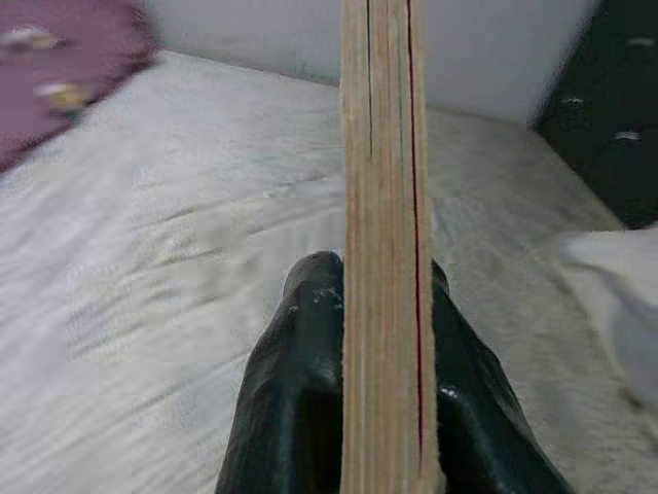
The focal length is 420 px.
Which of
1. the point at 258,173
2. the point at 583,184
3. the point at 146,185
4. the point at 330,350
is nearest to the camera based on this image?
the point at 330,350

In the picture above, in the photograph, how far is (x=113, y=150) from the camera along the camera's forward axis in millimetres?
751

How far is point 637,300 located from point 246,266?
557mm

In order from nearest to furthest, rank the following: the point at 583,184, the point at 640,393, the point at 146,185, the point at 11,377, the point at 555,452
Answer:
the point at 11,377 → the point at 555,452 → the point at 640,393 → the point at 146,185 → the point at 583,184

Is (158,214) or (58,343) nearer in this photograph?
(58,343)

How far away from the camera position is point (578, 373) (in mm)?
590

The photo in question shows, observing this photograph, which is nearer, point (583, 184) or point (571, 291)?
point (571, 291)

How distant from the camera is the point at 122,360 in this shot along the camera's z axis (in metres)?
0.439

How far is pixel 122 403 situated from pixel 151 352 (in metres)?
0.063

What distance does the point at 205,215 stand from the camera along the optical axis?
26.03 inches

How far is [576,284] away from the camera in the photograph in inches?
26.83

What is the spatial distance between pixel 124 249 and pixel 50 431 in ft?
0.837

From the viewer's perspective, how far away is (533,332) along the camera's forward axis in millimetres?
626

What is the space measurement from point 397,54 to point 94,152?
31.69 inches

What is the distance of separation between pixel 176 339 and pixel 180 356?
2.6cm

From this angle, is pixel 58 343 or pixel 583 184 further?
pixel 583 184

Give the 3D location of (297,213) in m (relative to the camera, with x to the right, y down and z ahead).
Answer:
(-0.061, -0.060, 0.722)

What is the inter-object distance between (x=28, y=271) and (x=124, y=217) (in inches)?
5.85

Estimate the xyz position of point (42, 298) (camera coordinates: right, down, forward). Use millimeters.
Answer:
(-337, 59, 479)

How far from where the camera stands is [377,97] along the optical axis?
0.068 m

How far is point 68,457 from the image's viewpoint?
35.9 centimetres

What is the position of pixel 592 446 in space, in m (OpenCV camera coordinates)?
(0.311, 0.236, 0.493)

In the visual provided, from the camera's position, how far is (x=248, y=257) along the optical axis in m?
0.606
